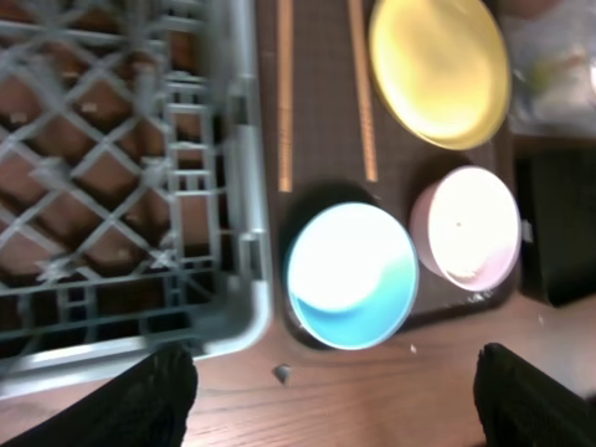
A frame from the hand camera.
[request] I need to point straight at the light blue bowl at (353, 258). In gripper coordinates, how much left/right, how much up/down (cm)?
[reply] It's 2 cm to the right and 12 cm down in the gripper's frame.
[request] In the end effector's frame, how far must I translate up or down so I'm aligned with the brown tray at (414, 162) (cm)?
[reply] The up/down offset of the brown tray at (414, 162) from the tool axis, in the gripper's own frame, is 5 cm down.
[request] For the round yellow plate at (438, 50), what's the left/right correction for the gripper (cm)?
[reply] Probably 12 cm to the right.
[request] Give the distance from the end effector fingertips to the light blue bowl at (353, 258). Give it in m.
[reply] 0.28 m.
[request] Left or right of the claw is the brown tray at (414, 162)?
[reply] Right.
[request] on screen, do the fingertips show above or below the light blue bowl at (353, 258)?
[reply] In the picture, the fingertips are below the light blue bowl at (353, 258).
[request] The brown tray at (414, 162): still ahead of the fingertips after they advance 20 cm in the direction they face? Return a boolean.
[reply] true
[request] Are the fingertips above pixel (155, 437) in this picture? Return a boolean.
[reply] True.
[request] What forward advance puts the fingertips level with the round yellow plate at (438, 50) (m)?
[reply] Estimated 0.41 m.
